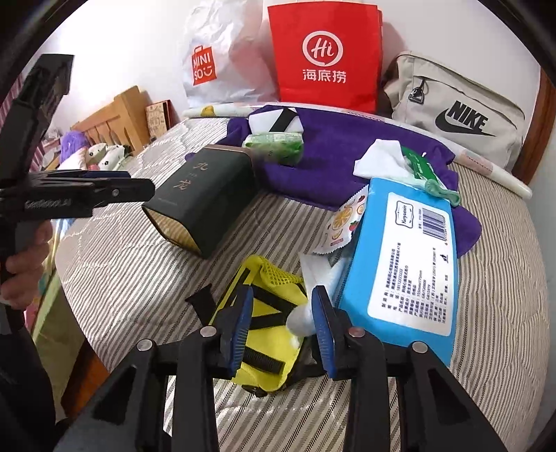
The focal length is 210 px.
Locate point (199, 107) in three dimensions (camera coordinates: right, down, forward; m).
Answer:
(-0.217, -0.340, 0.459)

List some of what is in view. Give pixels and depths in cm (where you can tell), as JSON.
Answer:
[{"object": "purple towel", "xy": [340, 153], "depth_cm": 30.9}, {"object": "blue wipes pack", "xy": [406, 264], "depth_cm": 13.0}, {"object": "striped bed", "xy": [146, 278], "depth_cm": 21.1}, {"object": "yellow mesh pouch", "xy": [264, 313]}, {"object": "white wad", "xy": [301, 321], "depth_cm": 13.6}]

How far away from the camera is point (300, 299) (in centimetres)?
16.3

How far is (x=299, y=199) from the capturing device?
0.849ft

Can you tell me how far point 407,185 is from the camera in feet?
0.58

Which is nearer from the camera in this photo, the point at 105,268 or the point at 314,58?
the point at 105,268

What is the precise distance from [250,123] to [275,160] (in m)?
0.11

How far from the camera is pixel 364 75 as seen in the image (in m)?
0.32

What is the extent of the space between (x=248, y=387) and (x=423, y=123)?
0.48 metres

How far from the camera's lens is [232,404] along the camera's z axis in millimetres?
133

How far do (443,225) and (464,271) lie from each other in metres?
0.09

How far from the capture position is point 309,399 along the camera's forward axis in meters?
0.13

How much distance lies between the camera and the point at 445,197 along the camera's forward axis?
165 mm

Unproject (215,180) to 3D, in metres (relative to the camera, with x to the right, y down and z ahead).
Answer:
(-0.067, -0.056, 0.200)

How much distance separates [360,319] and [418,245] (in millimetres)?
74

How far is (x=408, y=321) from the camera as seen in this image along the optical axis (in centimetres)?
10.7

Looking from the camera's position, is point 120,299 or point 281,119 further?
point 281,119

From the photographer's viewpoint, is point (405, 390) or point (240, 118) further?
point (240, 118)
